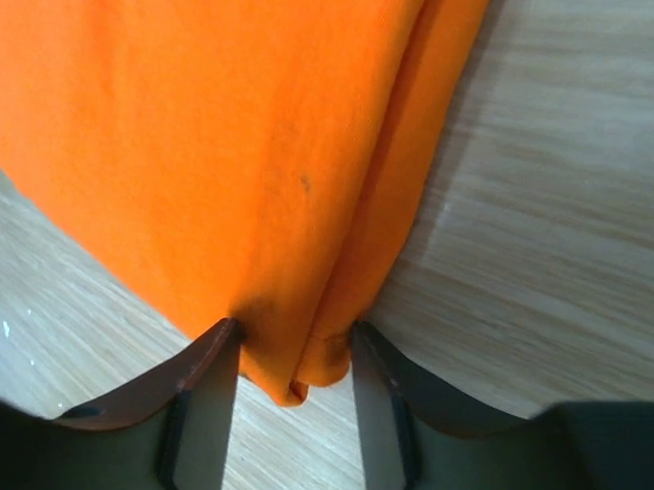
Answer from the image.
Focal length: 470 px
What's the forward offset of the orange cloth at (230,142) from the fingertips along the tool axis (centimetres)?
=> ~5.1 cm.
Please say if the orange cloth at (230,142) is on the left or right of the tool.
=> Left.
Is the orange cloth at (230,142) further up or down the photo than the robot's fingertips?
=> Up.
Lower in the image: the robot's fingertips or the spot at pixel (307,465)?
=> The spot at pixel (307,465).
